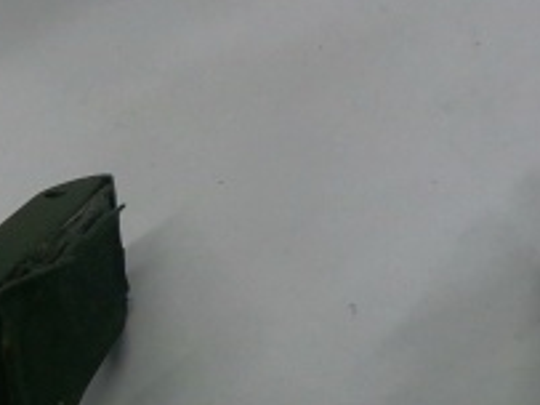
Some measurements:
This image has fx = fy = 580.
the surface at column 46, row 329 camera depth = 71 millimetres
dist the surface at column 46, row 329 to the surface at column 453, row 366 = 64 millimetres
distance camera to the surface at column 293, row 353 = 98 millimetres
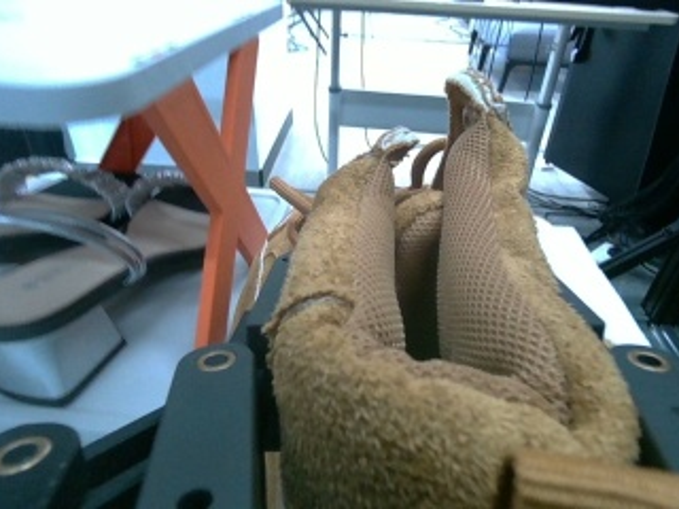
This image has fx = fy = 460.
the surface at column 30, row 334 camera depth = 215 millimetres
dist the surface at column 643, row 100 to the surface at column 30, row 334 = 1556 millimetres
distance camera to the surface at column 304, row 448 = 64 millimetres
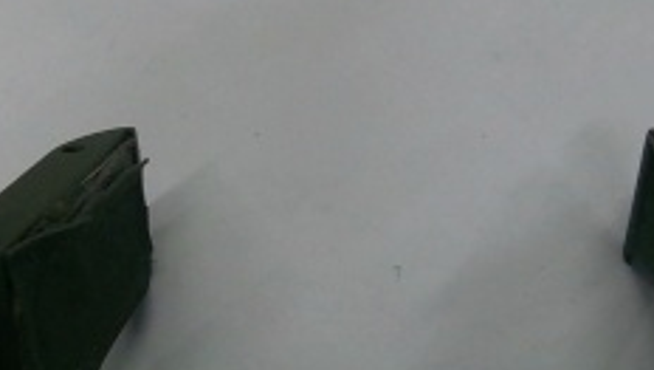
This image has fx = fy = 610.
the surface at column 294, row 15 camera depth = 124 millimetres
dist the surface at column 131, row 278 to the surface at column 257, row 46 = 54 millimetres
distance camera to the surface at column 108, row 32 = 123 millimetres
